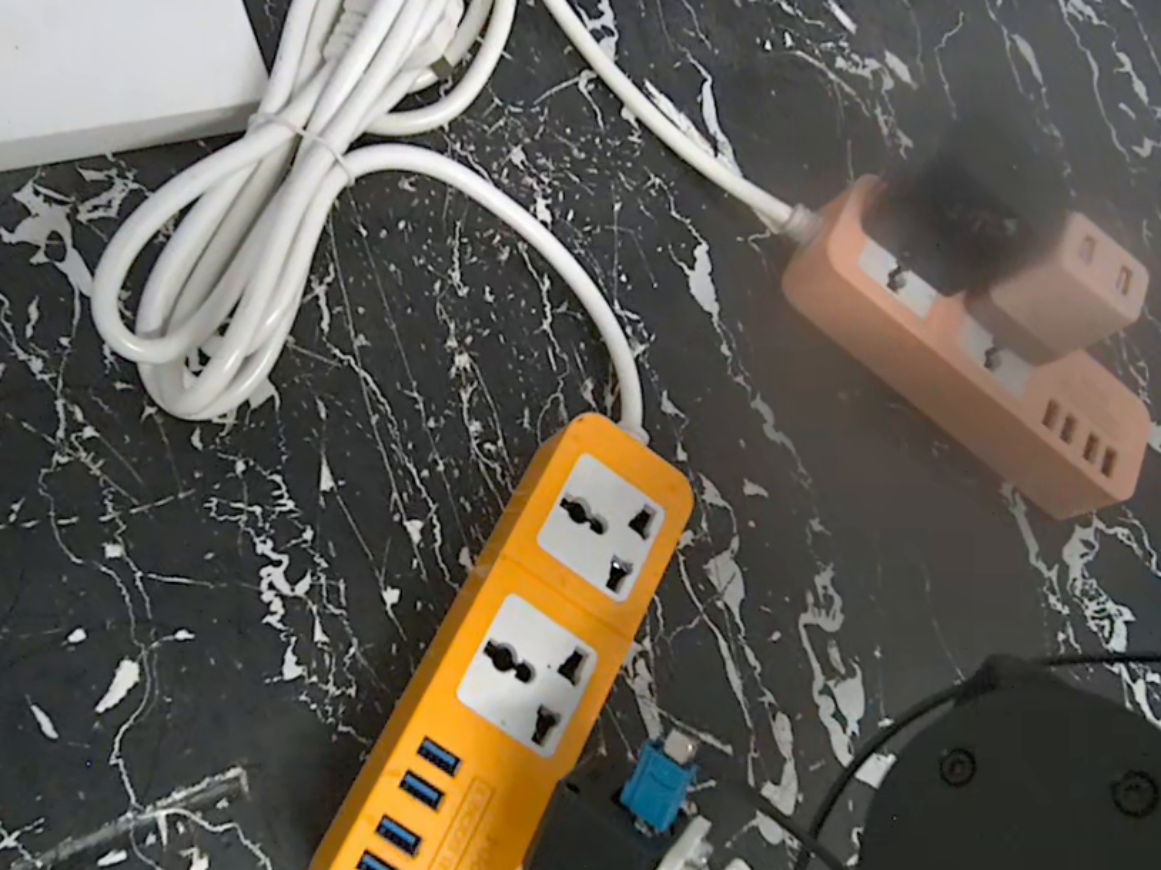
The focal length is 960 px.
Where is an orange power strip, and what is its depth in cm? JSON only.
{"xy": [418, 860], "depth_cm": 25.3}
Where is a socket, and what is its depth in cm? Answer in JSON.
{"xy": [1046, 421], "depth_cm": 37.2}
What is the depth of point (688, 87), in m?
0.39
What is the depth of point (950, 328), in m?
0.37
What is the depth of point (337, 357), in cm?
31.2
